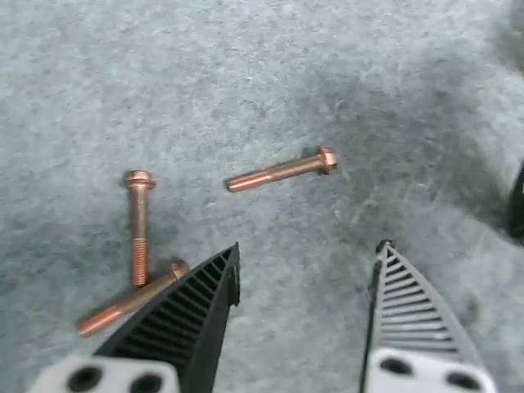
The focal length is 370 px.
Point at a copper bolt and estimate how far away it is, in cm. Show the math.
Pixel: (282, 171)
Edge pixels: (224, 180), (336, 158)
Span in the image = √((336 - 224)² + (180 - 158)²) = 114 px
Actual span ≈ 7.7 cm
Depth = focal length · actual span / span in the image = 370 · 7.7 / 114 = 25.0 cm
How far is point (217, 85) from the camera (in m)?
0.280
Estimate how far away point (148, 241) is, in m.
0.243
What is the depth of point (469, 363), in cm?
7.4
